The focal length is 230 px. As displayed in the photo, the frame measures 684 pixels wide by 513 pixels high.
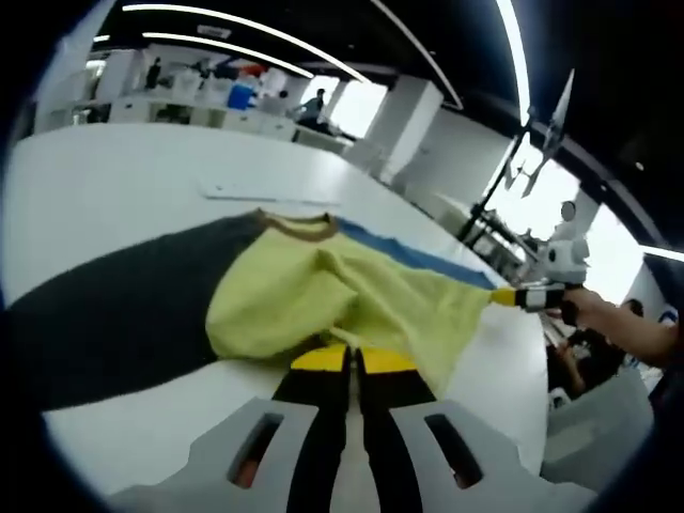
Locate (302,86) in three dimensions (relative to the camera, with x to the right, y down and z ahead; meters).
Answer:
(-1.374, -4.744, 5.199)

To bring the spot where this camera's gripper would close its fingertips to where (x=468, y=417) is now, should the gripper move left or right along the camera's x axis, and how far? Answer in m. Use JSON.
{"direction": "right", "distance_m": 0.040}

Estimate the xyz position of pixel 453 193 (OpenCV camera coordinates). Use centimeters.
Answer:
(212.1, -116.5, 424.6)

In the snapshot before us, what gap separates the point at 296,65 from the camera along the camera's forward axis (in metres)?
4.64

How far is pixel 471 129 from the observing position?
12.610 ft

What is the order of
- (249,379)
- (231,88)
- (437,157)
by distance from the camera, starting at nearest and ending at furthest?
(249,379) → (231,88) → (437,157)

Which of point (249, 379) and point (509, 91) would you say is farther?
point (509, 91)

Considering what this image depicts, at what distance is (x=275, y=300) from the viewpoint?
156mm

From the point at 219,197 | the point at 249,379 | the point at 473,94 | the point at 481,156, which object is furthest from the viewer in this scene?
the point at 481,156

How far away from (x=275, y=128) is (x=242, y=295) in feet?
7.77

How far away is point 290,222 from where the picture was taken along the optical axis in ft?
1.02

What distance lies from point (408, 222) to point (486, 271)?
28.8 centimetres

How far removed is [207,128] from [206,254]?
2.352ft

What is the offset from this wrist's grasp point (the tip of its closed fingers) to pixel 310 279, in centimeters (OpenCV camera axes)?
(-2.9, -2.8, 5.1)

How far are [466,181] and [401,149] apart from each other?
4.890 feet

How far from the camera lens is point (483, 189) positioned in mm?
3916

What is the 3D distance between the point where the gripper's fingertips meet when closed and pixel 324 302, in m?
0.04

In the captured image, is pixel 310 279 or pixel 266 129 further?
pixel 266 129

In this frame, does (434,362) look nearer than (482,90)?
Yes

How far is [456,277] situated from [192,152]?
644mm

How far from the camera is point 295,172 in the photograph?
54.2 centimetres

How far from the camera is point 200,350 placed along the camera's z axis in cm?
11.8

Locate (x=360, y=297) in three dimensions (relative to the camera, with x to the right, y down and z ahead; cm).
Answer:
(0.8, 3.5, 16.9)

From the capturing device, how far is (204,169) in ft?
1.13

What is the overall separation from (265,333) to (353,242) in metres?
0.23

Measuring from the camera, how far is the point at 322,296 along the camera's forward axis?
0.16 m

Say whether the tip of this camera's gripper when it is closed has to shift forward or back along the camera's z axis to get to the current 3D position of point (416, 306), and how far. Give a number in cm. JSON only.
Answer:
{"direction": "forward", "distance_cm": 8.1}
